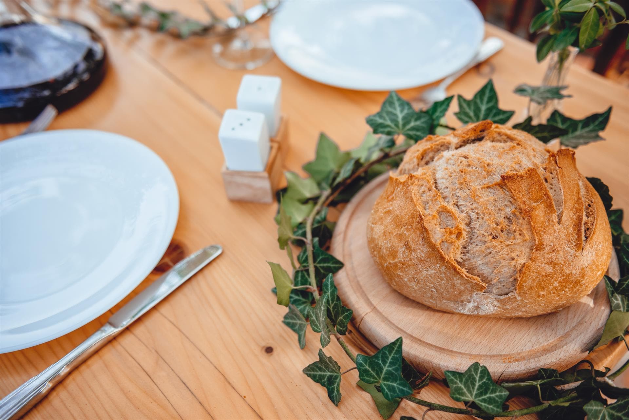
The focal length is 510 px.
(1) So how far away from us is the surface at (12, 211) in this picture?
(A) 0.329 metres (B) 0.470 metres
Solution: (B) 0.470 metres
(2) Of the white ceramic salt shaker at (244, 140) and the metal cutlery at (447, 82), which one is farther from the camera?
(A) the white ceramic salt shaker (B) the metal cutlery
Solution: (B) the metal cutlery
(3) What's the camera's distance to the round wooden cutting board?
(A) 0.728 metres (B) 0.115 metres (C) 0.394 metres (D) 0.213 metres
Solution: (C) 0.394 metres
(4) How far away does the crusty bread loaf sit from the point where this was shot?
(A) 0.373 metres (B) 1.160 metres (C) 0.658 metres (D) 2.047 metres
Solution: (A) 0.373 metres
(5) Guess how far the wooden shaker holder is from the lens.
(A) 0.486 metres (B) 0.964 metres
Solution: (A) 0.486 metres
